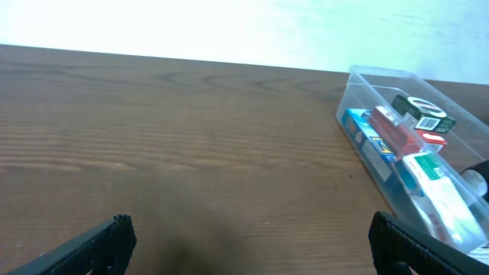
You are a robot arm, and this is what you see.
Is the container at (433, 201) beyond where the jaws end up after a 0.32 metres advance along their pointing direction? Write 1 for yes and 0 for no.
0
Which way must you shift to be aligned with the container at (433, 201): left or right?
Right
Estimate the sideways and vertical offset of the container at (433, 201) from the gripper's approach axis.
0.206 metres to the right, 0.109 metres down
